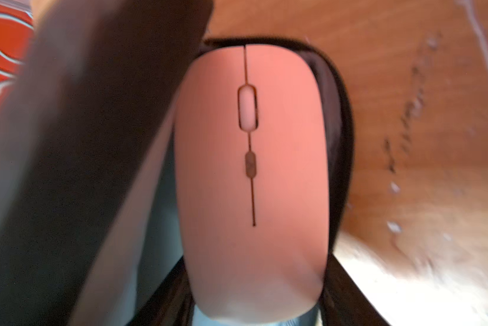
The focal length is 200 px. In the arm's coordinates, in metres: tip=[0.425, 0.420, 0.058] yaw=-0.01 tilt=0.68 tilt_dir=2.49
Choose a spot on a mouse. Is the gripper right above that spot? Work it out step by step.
Mouse: pixel (250, 171)
Going straight down, the gripper lands at: (262, 260)
Gap right in the image ≈ 0.010 m, after correcting for the viewing angle (in raw pixels, the point is left of the landing spot)
Gap up in the image ≈ 0.045 m
Image right, in the arm's axes = (cos(yaw), sin(yaw)) = (cos(-0.01), sin(-0.01)) = (1.000, -0.010)
Image up, in the arm's axes = (-sin(yaw), cos(yaw)) = (0.010, 1.000)
Move = gap right * image right + gap up * image up = 0.010 * (1.000, -0.010) + 0.045 * (0.010, 1.000) = (0.010, 0.045) m
New position = tip + move = (0.425, 0.420) + (0.010, 0.045) = (0.435, 0.465) m
Length of the move = sqrt(0.010^2 + 0.045^2) = 0.046 m
Lined up (within 0.02 m)? 0.046 >= 0.02, so no
